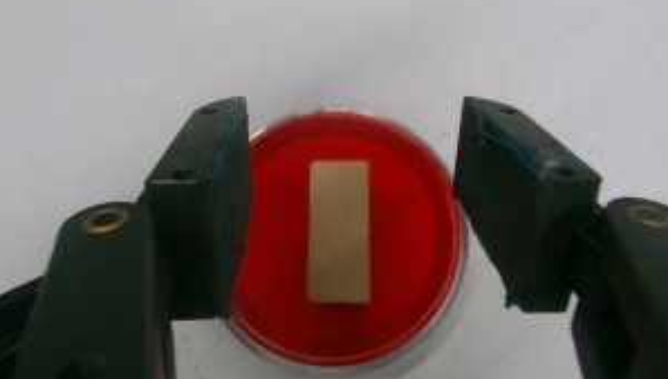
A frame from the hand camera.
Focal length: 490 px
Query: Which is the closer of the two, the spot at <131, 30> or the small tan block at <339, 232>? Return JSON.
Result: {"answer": "small tan block at <339, 232>"}
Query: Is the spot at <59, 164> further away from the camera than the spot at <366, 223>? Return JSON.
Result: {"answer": true}
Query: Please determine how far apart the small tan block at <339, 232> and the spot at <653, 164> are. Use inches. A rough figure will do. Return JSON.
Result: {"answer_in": 4}
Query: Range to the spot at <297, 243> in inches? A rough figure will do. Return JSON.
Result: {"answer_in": 6}
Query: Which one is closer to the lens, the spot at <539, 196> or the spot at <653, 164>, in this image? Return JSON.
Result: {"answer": "spot at <539, 196>"}
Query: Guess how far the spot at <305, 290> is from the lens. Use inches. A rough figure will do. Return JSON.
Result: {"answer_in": 6}
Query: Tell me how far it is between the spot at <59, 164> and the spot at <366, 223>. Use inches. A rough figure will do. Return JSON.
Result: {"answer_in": 5}
